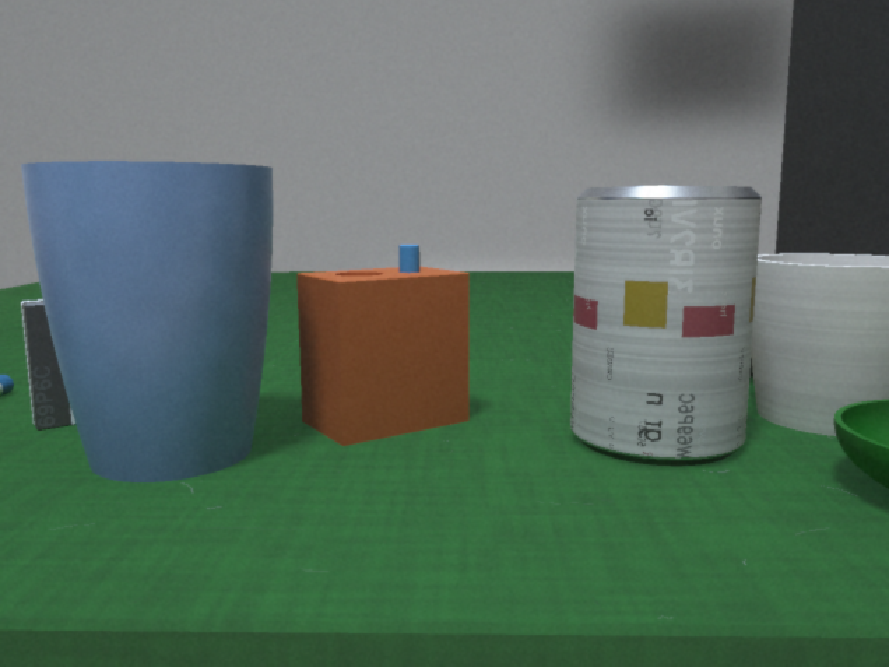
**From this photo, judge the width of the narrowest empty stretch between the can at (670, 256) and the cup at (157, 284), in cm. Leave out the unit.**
13

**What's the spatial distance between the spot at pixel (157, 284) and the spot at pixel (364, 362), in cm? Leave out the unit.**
10

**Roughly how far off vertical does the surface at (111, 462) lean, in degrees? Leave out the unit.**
12

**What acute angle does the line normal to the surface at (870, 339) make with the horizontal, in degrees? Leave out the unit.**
7

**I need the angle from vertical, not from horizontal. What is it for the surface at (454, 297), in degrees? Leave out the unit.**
0

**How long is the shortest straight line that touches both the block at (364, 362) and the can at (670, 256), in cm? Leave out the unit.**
5

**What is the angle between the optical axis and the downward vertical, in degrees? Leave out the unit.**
80

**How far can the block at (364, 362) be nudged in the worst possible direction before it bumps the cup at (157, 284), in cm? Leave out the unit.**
2

